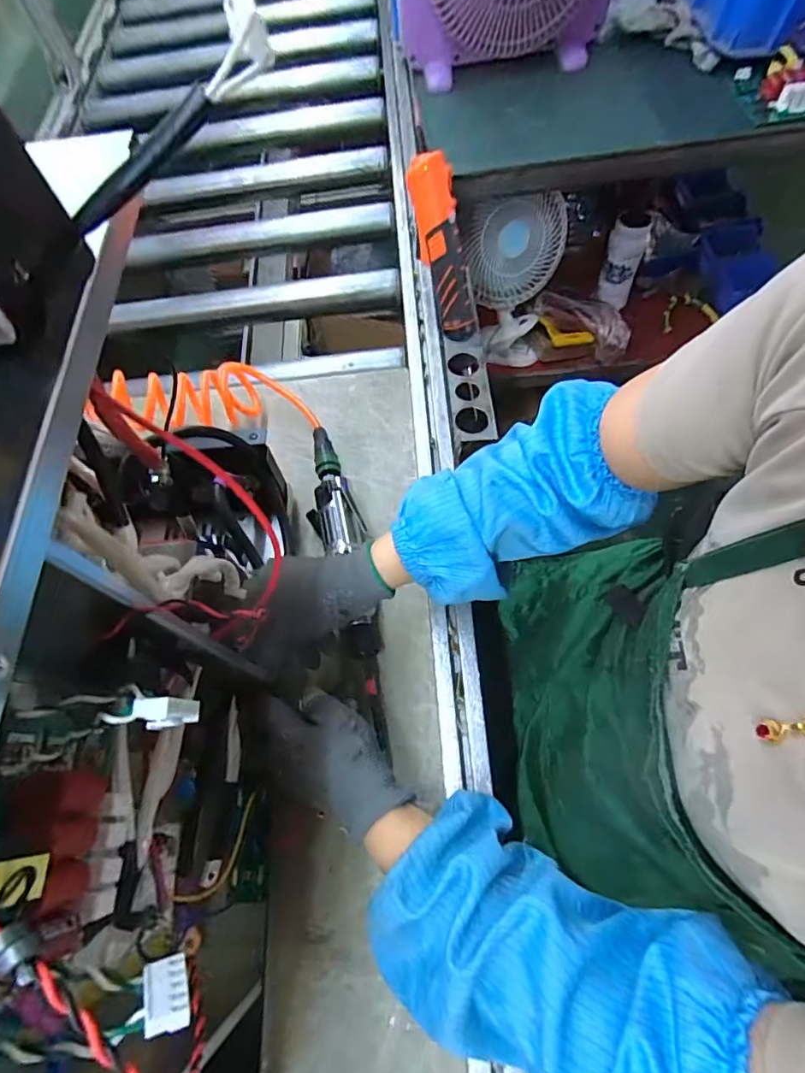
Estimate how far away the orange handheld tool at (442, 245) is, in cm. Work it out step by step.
Edge pixels: (424, 152), (458, 340)
Physical span across the line of sight ≈ 23.2 cm
Apparent span = √((458 - 424)² + (340 - 152)²) = 191 px
Focal length ≈ 490 px
Depth = focal length × physical span / apparent span = 490 × 23.2 / 191 = 59.5 cm
